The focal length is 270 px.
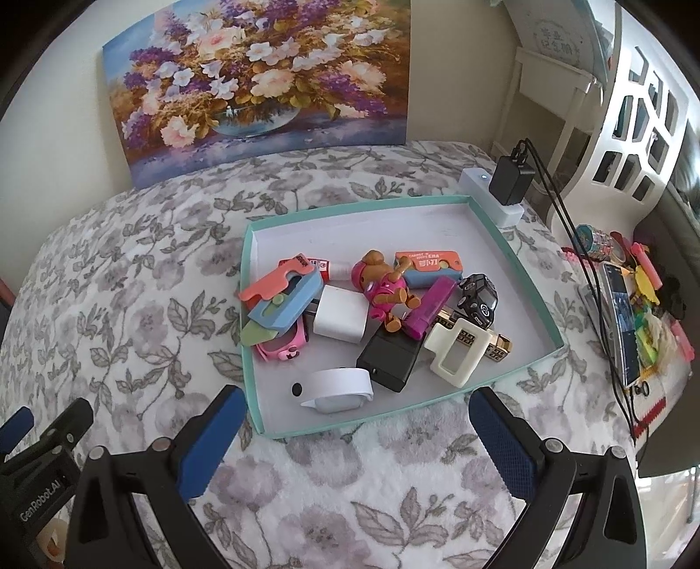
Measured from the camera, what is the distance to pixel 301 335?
22.4 centimetres

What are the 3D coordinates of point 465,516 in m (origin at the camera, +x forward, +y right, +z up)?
(0.159, 0.092, -0.172)

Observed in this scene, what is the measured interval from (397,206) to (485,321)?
0.184 meters

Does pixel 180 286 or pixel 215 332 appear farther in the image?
pixel 180 286

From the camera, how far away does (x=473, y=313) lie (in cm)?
20.6

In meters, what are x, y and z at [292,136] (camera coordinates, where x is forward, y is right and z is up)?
(0.416, -0.116, 0.318)

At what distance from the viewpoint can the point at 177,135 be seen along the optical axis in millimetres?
357

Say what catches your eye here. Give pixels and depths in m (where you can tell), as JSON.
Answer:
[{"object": "flower painting", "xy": [263, 79]}, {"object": "white power strip", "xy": [475, 180], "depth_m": 0.350}, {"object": "bed", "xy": [131, 307], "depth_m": 0.260}, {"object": "black charger", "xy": [510, 182], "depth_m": 0.287}, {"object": "shallow teal cardboard tray", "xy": [512, 260], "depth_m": 0.271}]

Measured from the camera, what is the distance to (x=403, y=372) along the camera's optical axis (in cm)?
19.7

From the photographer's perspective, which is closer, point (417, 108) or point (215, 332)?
point (215, 332)

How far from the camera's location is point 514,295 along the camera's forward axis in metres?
0.271

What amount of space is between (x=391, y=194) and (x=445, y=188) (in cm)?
8.5

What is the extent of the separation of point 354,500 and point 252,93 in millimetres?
581

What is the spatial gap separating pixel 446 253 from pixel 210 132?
470mm

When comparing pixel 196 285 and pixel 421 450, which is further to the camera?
pixel 196 285

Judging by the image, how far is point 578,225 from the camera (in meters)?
0.336

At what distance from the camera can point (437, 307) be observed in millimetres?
223

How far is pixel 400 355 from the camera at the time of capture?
0.205 metres
